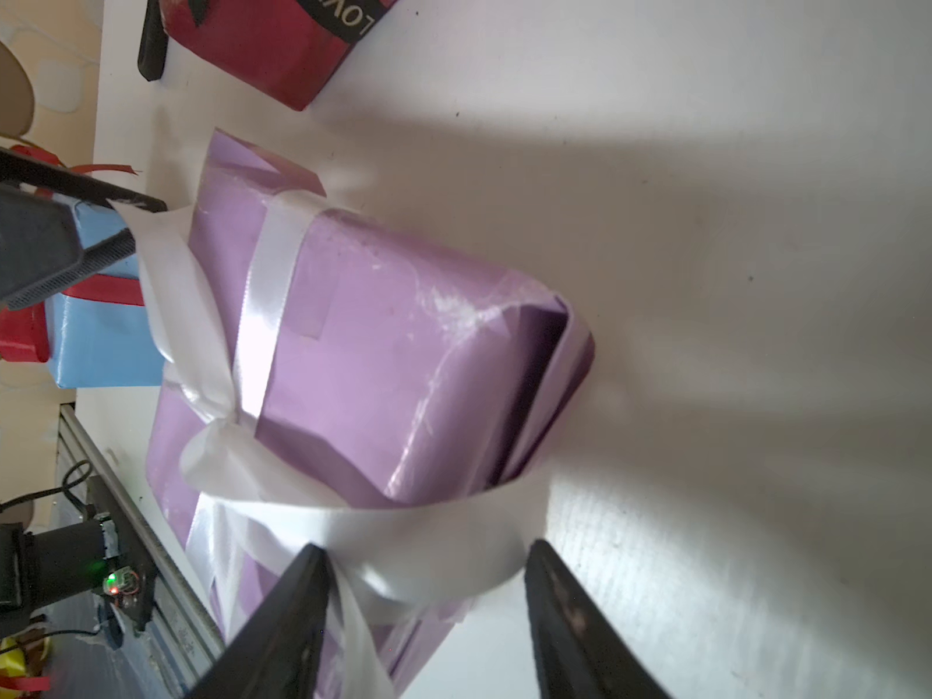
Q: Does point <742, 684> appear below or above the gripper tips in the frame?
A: below
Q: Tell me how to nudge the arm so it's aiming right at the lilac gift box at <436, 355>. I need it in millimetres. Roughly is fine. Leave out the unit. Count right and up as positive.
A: +3, +47
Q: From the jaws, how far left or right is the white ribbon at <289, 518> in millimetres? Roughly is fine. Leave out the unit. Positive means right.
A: -30
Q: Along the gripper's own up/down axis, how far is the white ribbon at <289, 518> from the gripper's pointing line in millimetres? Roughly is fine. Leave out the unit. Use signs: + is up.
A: +15
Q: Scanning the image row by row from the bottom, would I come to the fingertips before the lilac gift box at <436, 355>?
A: yes
